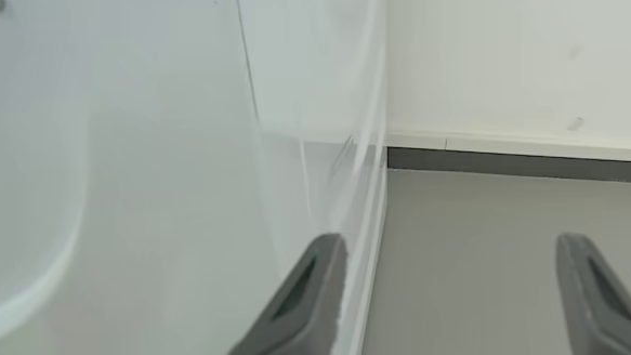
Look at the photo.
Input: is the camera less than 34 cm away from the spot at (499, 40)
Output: nope
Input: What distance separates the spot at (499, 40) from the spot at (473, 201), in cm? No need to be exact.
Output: 25 cm
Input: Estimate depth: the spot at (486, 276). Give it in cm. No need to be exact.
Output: 70 cm
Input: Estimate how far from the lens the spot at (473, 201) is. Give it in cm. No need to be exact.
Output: 83 cm
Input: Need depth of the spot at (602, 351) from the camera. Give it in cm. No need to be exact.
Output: 8 cm
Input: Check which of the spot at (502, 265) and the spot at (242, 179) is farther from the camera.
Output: the spot at (502, 265)
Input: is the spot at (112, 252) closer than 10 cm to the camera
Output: nope
